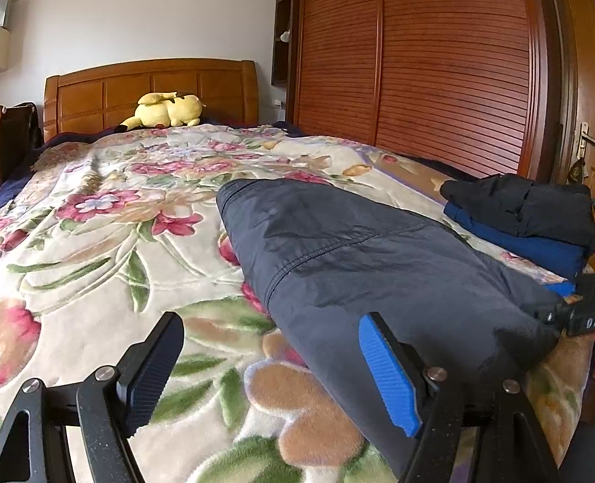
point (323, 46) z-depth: 49 inches
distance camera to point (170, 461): 5 inches
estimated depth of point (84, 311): 9 inches
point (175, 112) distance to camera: 50 inches
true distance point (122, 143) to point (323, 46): 44 inches
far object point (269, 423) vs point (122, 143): point (122, 143)
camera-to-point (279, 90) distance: 74 inches
